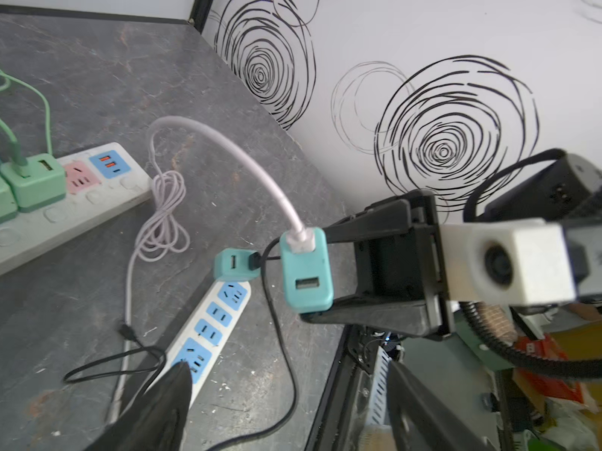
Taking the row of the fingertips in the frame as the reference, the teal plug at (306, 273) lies above it.
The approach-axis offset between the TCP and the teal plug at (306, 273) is 0.046 m.
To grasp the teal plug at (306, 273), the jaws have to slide right.
